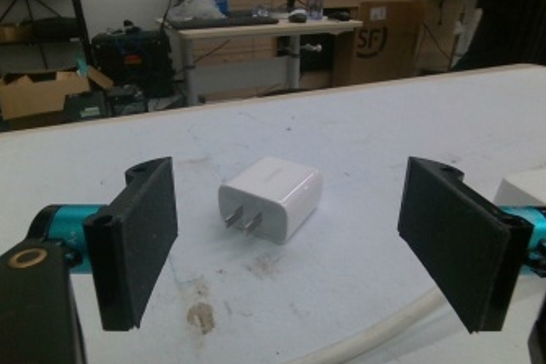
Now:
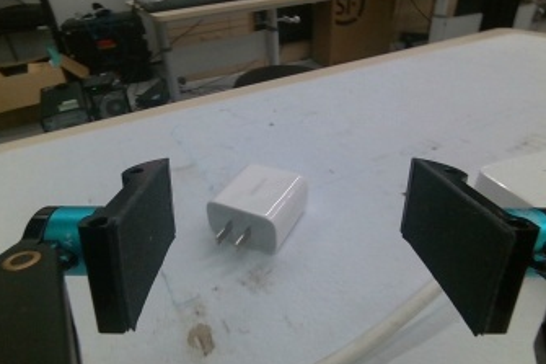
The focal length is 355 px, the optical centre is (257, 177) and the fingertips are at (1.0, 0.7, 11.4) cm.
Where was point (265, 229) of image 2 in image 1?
[276, 216]
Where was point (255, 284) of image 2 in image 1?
[261, 271]
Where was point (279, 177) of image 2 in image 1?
[294, 169]
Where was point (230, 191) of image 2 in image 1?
[243, 178]
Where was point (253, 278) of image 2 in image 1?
[260, 265]
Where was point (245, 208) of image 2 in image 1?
[258, 193]
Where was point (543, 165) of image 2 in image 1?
out of view
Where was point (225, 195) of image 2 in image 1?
[238, 180]
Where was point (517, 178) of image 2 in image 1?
[543, 188]
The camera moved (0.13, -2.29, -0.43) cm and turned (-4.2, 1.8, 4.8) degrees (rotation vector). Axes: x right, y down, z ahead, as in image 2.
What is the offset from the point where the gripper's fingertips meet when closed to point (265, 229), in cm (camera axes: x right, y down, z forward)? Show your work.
Match in image 1: (276, 216)
Lens distortion: small
Without the rotation = (276, 216) rotated by (4.2, -1.8, -4.8) degrees = (267, 189)
Disparity in y = 189 − 229 = -40 px
Pixels from centre = 189 − 177 = 12 px
Depth = (focal length × move down − pixels from centre × move ahead) / disparity = (355 × (-2.29) − 12 × (-0.43)) / (-40) = (-812.95 − (-5.16)) / (-40) = -807.79 / (-40) = 20.2 cm
Right of the camera = (x − centre x) × depth / focal length = (265 − 257) × 20.2 / 355 = 0.5 cm
Down from the camera = (y − centre y) × depth / focal length = (229 − 177) × 20.2 / 355 = 3.0 cm
From the fingertips = (right, down, depth) − fingertips = (0.5, 3.0, 20.2) − (1.0, 0.7, 11.4) = (-0.5, 2.3, 8.8) cm
Would the fingertips close on that exact spot? no
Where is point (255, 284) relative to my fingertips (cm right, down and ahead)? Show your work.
Match in image 1: (261, 271)
Lens distortion: small
Without the rotation = (261, 271) rotated by (4.2, -1.8, -4.8) degrees = (257, 243)
Disparity in y = 243 − 284 = -41 px
Pixels from centre = 243 − 177 = 66 px
Depth = (focal length × move down − pixels from centre × move ahead) / disparity = (355 × (-2.29) − 66 × (-0.43)) / (-41) = (-812.95 − (-28.38)) / (-41) = -784.57 / (-41) = 19.1 cm
Right of the camera = (x − centre x) × depth / focal length = (255 − 257) × 19.1 / 355 = -0.1 cm
Down from the camera = (y − centre y) × depth / focal length = (284 − 177) × 19.1 / 355 = 5.8 cm
From the fingertips = (right, down, depth) − fingertips = (-0.1, 5.8, 19.1) − (1.0, 0.7, 11.4) = (-1.1, 5.1, 7.7) cm
Would the fingertips close on that exact spot? no
